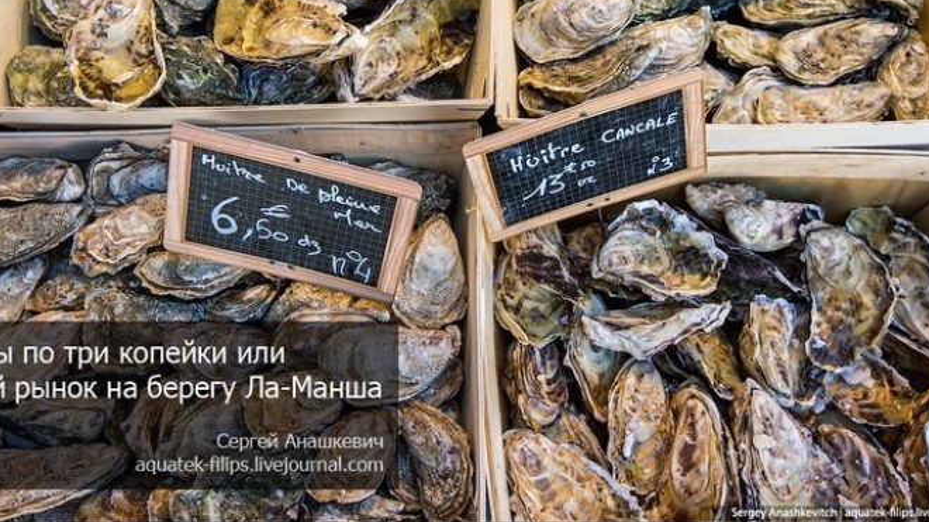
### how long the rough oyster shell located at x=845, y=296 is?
I'd put the rough oyster shell located at x=845, y=296 at 8.0 centimeters.

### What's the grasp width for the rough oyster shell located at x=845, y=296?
The rough oyster shell located at x=845, y=296: about 4.7 centimeters.

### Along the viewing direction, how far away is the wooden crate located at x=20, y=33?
77.4 centimeters.

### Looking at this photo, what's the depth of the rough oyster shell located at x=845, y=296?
It's about 67.5 centimeters away.

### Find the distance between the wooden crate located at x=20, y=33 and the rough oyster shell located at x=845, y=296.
About 54.5 centimeters.

